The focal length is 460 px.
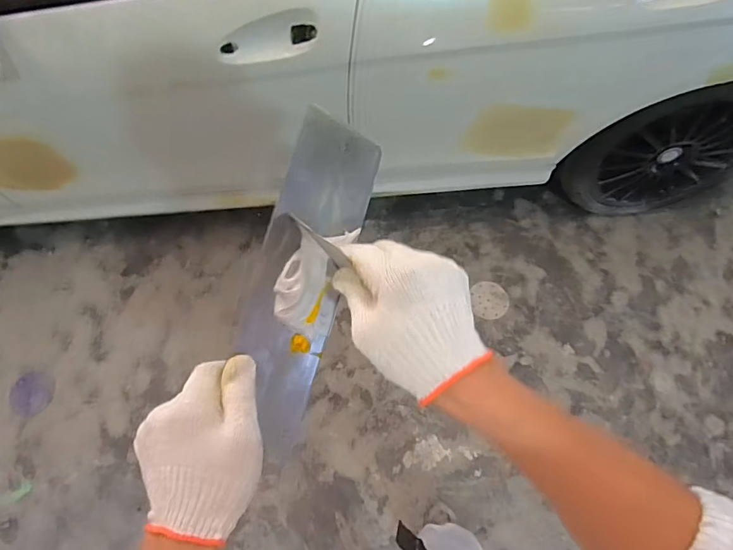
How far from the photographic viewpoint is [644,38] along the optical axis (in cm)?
108.7

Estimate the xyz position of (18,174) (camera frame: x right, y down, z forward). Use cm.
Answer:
(-104.4, -30.2, 137.2)

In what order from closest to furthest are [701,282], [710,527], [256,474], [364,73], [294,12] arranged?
[710,527] → [256,474] → [294,12] → [364,73] → [701,282]

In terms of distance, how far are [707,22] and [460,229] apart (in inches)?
35.70

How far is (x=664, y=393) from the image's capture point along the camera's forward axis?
4.877 feet

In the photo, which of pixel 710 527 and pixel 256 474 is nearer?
pixel 710 527

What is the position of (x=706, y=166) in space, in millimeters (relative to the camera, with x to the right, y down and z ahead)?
(1155, -369, 1557)

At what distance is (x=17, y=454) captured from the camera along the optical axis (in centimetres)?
138.6

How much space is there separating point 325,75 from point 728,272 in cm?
163.5

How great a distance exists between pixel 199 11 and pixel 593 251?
1.480m

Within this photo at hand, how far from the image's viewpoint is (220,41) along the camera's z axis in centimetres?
99.9

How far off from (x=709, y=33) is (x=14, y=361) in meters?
2.166

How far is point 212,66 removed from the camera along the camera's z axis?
3.412 feet

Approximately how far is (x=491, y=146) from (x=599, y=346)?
0.761 meters

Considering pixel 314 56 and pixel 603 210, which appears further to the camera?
pixel 603 210

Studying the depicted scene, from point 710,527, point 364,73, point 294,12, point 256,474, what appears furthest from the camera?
point 364,73

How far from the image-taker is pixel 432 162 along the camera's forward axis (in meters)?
1.476

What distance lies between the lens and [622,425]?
144.0 cm

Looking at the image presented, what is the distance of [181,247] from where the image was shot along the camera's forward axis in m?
1.679

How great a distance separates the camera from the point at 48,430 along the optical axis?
56.03 inches

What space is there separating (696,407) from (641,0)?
47.86 inches

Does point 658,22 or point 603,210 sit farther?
point 603,210

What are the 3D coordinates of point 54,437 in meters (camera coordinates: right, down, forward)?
(-0.968, 0.503, 1.422)
